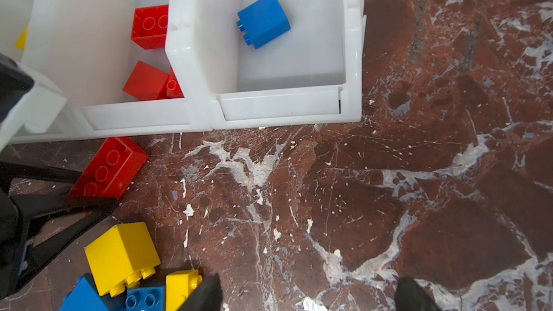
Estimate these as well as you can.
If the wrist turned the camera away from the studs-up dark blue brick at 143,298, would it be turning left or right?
right
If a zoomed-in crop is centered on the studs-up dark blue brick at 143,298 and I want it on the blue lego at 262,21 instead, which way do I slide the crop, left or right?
right
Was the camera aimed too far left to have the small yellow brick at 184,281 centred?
no
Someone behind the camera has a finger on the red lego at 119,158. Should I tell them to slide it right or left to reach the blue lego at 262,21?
right
